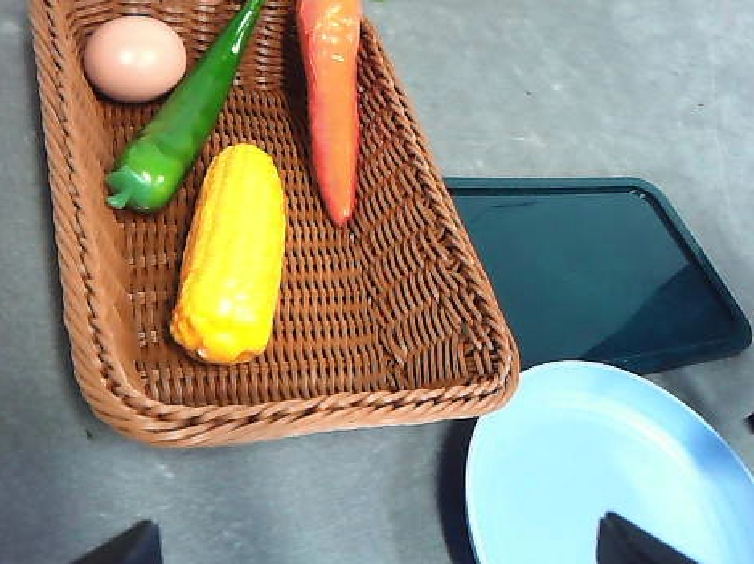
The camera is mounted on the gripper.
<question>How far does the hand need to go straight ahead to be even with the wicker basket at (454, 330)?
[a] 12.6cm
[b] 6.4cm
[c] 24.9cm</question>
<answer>c</answer>
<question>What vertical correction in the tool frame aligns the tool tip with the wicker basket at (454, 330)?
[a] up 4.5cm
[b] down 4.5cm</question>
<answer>b</answer>
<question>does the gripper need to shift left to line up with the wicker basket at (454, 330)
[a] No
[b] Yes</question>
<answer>a</answer>
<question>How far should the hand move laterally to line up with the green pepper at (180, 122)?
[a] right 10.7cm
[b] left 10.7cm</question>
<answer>b</answer>
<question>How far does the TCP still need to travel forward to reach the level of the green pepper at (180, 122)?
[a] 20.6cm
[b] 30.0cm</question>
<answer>b</answer>
